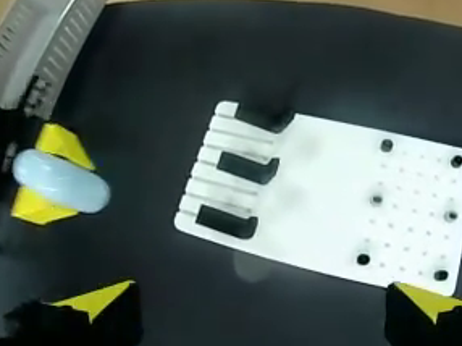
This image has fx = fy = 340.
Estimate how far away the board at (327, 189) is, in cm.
35.6
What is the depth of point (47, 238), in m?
0.378
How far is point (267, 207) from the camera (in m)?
0.346
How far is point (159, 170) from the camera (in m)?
0.387
